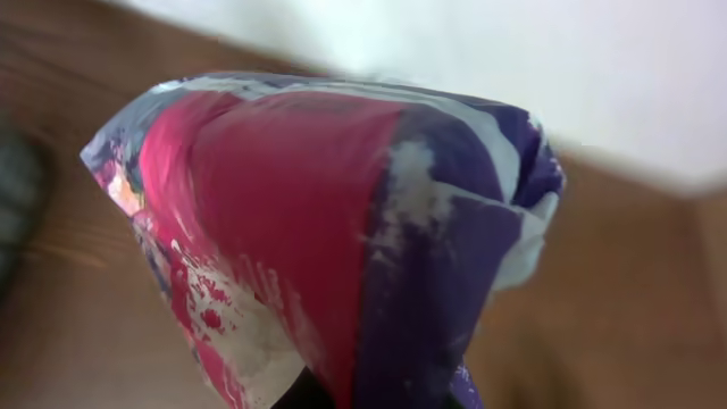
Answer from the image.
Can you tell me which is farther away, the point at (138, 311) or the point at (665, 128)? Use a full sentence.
In this photo, of the point at (138, 311) and the point at (665, 128), the more distant one is the point at (665, 128).
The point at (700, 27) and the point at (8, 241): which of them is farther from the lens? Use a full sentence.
Between the point at (700, 27) and the point at (8, 241), the greater distance from the camera belongs to the point at (700, 27).
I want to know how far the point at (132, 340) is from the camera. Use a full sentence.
The camera is separated from the point at (132, 340) by 40.3 cm.
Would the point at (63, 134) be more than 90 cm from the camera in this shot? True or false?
false
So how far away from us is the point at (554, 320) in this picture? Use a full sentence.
Measured from the camera, the point at (554, 320) is 62.1 cm away.
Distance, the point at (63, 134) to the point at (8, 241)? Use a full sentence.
Between the point at (63, 134) and the point at (8, 241), the distance is 14.0 cm.
